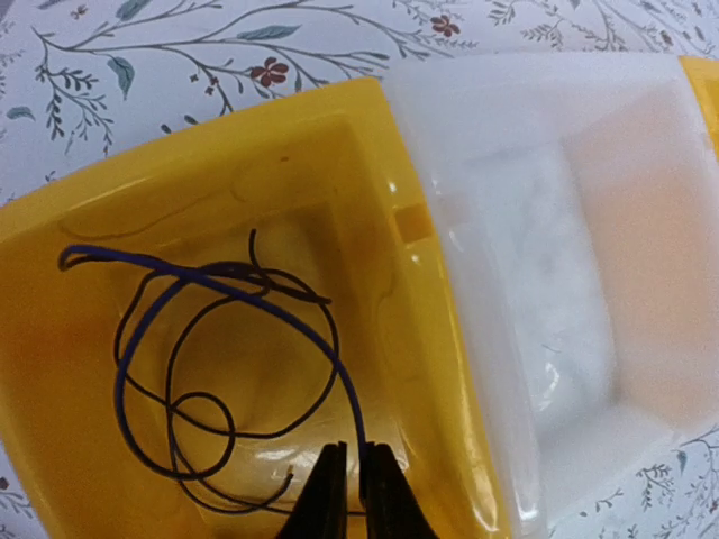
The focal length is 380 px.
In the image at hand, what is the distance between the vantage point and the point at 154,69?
14.6 centimetres

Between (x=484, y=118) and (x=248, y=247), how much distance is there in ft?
0.324

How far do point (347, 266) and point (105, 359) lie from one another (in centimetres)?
9.9

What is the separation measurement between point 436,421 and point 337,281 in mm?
80

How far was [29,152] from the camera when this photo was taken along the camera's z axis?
0.136 meters

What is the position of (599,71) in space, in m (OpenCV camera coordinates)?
(0.072, -0.057, 0.088)

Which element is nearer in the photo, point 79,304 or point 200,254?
point 79,304

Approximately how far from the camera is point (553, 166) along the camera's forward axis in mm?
165

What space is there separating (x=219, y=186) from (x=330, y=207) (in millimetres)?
62

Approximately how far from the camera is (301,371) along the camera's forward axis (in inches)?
5.79

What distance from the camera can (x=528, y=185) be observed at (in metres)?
0.163

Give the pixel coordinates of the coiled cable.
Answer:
[225, 371]

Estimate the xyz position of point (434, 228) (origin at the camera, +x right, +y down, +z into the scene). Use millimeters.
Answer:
(16, -7, 78)

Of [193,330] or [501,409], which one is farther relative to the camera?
[193,330]

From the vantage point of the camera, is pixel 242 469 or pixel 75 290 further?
pixel 242 469

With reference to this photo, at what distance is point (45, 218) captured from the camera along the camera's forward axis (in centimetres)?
6.7

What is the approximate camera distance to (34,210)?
2.61 inches

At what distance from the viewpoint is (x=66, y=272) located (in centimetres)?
9.6
